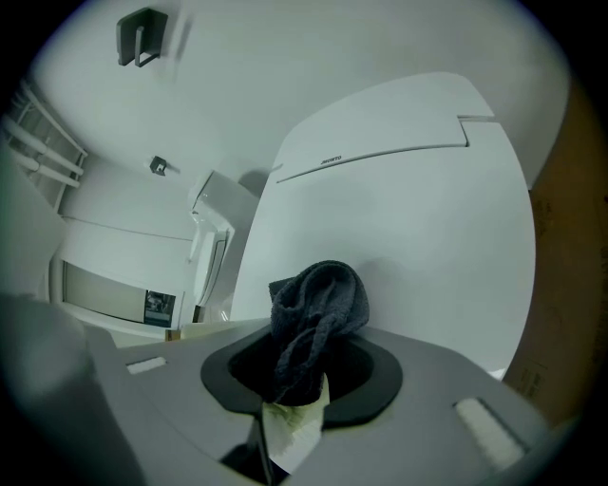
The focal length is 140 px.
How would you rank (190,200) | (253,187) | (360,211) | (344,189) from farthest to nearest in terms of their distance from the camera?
1. (253,187)
2. (190,200)
3. (344,189)
4. (360,211)

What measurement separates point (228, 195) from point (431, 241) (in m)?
0.77

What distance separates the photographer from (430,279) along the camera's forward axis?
8.6cm

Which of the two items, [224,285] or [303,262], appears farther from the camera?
[224,285]

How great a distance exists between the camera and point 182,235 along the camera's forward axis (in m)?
1.84

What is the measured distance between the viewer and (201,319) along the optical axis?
1886mm

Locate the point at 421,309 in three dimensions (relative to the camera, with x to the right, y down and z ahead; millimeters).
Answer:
(87, 47, 85)

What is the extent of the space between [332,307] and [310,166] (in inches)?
8.73

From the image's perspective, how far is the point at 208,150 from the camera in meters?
0.64

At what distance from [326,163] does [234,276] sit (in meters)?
0.77

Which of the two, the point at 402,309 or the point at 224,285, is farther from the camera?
the point at 224,285

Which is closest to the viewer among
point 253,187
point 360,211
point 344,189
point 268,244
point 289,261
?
point 360,211

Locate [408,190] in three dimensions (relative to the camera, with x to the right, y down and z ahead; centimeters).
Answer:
(9.7, -5.3, 11.2)

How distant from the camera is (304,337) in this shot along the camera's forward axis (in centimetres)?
7.4

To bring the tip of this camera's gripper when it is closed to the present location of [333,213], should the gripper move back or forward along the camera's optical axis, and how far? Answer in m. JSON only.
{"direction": "forward", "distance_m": 0.060}

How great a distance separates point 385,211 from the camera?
0.12m

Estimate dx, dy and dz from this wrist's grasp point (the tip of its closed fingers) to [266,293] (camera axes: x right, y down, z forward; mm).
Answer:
(-52, 20, 109)

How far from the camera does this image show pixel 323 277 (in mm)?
95

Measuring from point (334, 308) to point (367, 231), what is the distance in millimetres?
85

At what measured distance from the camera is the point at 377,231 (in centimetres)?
12.5

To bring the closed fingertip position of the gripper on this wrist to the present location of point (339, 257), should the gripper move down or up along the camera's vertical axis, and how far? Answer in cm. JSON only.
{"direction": "up", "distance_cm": 4.2}

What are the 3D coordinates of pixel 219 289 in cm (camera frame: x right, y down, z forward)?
(-46.1, 23.4, 70.5)

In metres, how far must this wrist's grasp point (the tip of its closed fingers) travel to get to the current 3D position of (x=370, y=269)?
0.08

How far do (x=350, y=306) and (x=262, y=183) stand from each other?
3.216 ft

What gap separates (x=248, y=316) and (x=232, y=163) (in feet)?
2.86

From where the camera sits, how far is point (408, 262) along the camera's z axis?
3.96 inches

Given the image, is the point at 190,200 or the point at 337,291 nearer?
the point at 337,291
